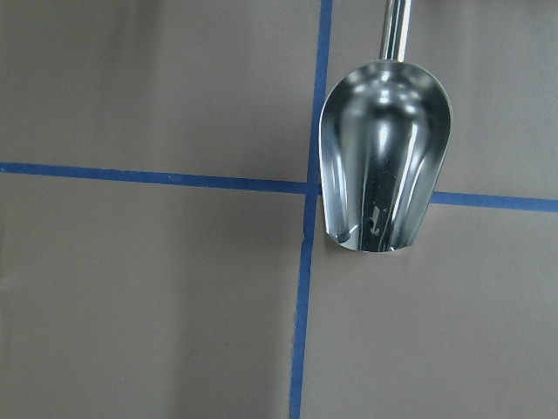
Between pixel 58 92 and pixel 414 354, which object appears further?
pixel 58 92

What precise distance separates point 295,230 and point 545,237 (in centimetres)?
20.4

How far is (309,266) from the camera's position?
34.4 centimetres

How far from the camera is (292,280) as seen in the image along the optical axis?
34.5 centimetres

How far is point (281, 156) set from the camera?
1.153 ft

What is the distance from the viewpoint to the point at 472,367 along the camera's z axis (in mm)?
327

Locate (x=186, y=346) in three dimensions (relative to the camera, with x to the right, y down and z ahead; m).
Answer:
(-0.082, 0.120, 0.351)

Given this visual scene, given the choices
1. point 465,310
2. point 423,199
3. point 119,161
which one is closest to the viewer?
point 423,199

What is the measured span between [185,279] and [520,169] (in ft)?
0.974

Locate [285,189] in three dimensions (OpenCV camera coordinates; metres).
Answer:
(0.005, -0.016, 0.350)

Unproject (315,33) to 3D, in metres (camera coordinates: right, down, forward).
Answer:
(0.031, -0.153, 0.354)

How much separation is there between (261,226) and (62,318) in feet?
0.653

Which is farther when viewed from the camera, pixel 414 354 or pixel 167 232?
pixel 167 232

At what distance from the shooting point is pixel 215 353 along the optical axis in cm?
34.9

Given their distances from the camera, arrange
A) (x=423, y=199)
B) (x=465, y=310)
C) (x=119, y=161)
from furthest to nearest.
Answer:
(x=119, y=161) → (x=465, y=310) → (x=423, y=199)

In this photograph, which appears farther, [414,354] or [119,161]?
[119,161]

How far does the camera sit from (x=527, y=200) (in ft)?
1.080

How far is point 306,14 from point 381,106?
4.65 inches

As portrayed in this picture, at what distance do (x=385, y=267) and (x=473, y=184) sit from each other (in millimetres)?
100

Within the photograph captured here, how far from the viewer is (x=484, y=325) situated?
12.91 inches

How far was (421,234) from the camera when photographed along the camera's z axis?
0.336 meters

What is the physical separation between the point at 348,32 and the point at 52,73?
275 mm

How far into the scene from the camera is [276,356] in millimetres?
343
